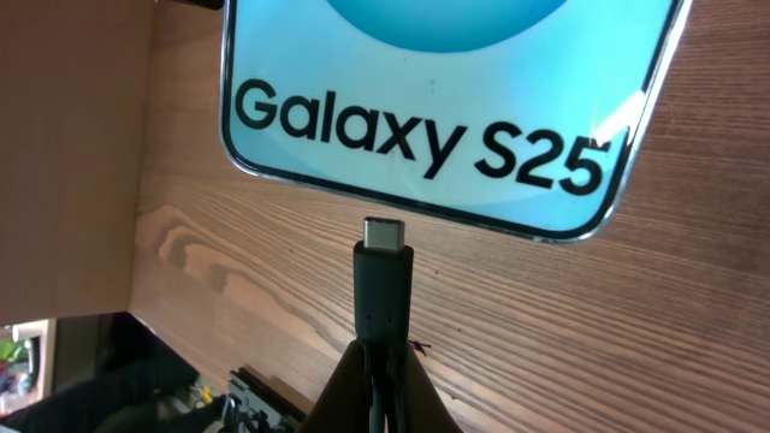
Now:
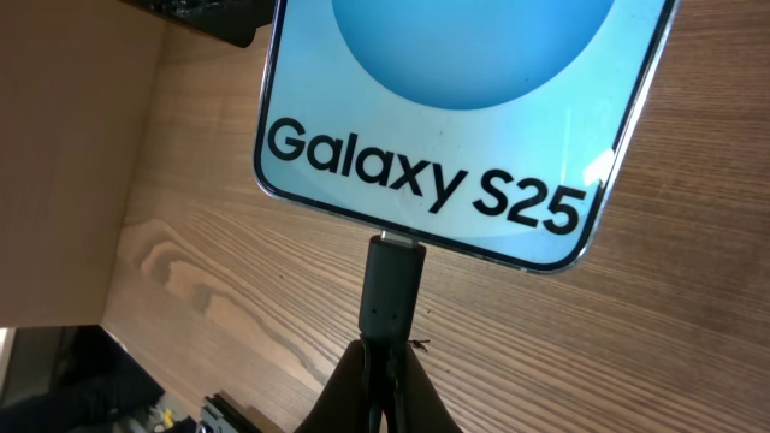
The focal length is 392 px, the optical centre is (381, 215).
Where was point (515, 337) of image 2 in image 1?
[524, 291]
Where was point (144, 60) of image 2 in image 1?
[138, 46]
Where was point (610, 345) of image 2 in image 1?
[621, 292]
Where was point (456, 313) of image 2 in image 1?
[464, 272]
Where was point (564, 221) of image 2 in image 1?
moved
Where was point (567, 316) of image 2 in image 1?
[575, 266]
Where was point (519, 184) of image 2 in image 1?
moved
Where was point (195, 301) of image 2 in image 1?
[213, 281]
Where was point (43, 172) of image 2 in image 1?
[54, 168]
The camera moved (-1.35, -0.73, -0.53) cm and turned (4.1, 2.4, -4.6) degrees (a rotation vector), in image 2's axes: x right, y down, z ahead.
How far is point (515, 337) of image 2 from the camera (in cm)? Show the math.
Same point in image 1: (524, 291)
Lens distortion: small
Corrected for the turn = (524, 291) rotated by (-4.1, -2.4, 4.6) degrees = (500, 330)
Parallax in x = 500 − 515 = -15 px
Pixels from centre = 500 − 381 = 119 px
Depth = (focal length × move right − pixels from centre × move ahead) ÷ parallax = (392 × (-1.35) − 119 × (-0.53)) ÷ (-15) = (-529.2 − (-63.07)) ÷ (-15) = -466.13 ÷ (-15) = 31.1 cm
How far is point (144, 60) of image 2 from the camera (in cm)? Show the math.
Same point in image 1: (138, 46)
Lens distortion: small
Corrected for the turn = (138, 46) rotated by (-4.1, -2.4, 4.6) degrees = (136, 55)
Parallax in x = 136 − 144 = -8 px, too small to triangulate
Depth ≈ 71.7 cm
